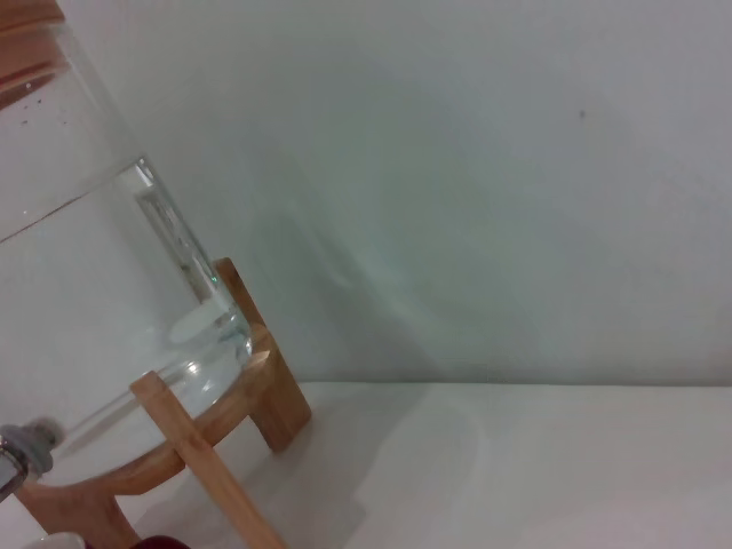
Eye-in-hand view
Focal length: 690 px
camera-to-point (459, 41) distance (m):
0.36
point (582, 213) camera range (m):
0.38
the faucet seen at (23, 452) distance from viewpoint (m):
0.36
